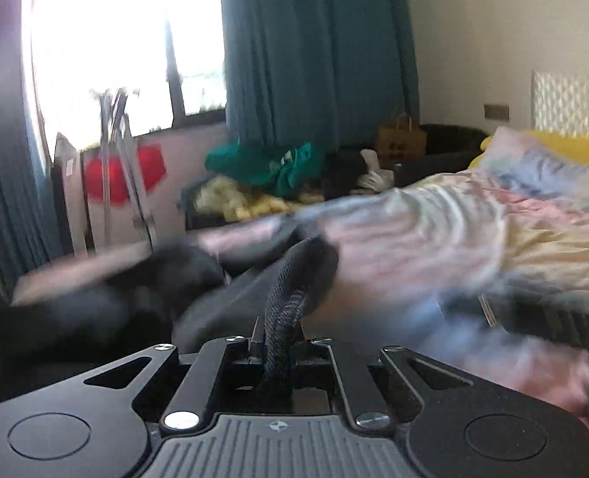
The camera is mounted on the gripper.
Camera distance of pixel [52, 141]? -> The camera is 1.47 m from pixel [52, 141].
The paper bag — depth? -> Around 1.74 m.
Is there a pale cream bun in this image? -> No
